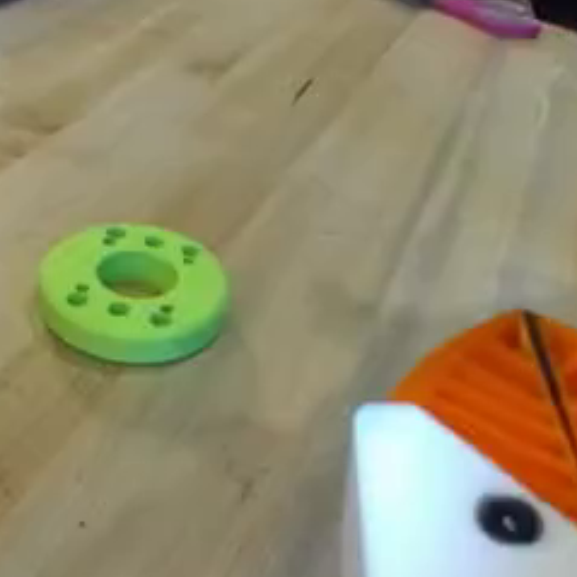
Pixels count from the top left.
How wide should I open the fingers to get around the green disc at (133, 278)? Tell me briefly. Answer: About 9 cm.
